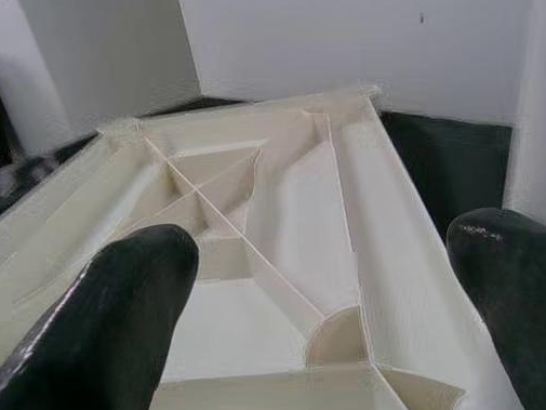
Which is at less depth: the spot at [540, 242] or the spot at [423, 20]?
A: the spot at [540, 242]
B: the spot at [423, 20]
A: the spot at [540, 242]
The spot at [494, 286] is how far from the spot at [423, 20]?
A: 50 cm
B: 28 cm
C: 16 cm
A: 50 cm
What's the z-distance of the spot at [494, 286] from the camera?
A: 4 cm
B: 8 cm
B: 8 cm
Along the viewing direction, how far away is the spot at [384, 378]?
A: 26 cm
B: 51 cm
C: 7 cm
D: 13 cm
D: 13 cm
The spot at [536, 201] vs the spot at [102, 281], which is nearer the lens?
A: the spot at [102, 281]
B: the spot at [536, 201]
A: the spot at [102, 281]
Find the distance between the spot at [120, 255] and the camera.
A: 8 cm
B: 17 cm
A: 8 cm
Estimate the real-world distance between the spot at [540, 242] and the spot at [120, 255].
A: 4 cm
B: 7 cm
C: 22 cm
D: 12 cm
B: 7 cm
